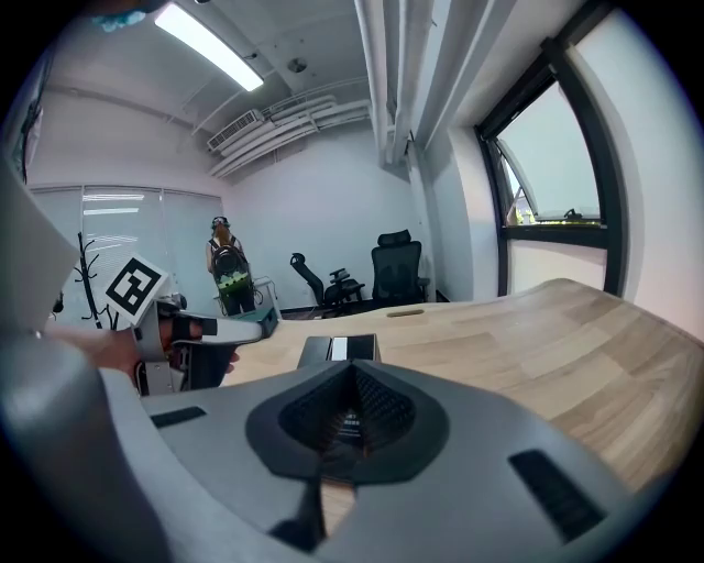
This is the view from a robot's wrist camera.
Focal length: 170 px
Would you say the spot at pixel (283, 194) or the spot at pixel (463, 315) is farther from the camera? The spot at pixel (283, 194).
Who's farther from the camera here, the spot at pixel (403, 263) or the phone at (340, 348)? The spot at pixel (403, 263).
How far apart, point to point, are the phone at (340, 348) and the spot at pixel (283, 194)? About 2.8 m.
What's the as-the-crow-flies distance from the spot at pixel (403, 263) to the spot at pixel (414, 229)? About 0.9 m.
